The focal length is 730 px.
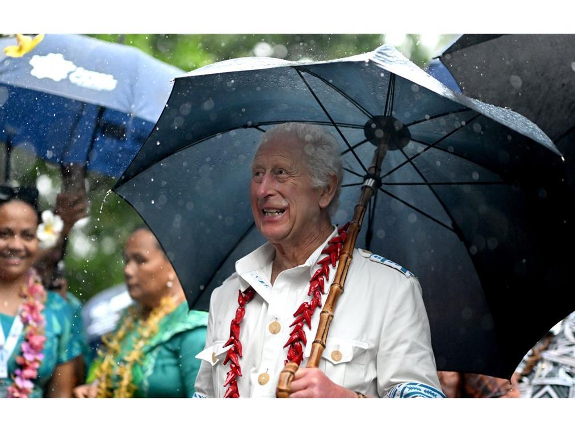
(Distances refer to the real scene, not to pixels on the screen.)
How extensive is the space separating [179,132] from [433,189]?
105cm

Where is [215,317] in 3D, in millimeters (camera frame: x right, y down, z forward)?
(-272, 382, 2756)

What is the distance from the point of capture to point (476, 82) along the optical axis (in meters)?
3.87

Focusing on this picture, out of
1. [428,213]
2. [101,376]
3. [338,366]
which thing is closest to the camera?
[338,366]

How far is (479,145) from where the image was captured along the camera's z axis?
2693 millimetres

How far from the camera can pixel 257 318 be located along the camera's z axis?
2627mm

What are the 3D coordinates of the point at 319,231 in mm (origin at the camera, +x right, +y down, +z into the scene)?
(119, 57, 2746)

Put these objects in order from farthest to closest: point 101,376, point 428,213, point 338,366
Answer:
1. point 101,376
2. point 428,213
3. point 338,366

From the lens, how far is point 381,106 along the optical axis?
2703 millimetres

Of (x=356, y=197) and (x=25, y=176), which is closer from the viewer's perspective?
(x=356, y=197)

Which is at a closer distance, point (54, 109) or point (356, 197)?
point (356, 197)

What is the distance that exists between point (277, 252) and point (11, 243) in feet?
7.62

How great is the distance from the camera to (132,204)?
122 inches

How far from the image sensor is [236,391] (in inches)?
98.8

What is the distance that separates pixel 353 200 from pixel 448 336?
69cm

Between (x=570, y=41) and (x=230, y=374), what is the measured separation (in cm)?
241

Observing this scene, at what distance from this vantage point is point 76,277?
513 centimetres

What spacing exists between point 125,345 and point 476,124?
100 inches

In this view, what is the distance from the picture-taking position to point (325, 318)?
2463 millimetres

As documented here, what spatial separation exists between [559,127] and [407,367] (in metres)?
1.79

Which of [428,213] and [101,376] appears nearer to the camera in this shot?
[428,213]

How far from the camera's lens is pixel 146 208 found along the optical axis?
3117 millimetres

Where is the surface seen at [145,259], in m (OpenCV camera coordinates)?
(-0.85, 0.26, 4.38)
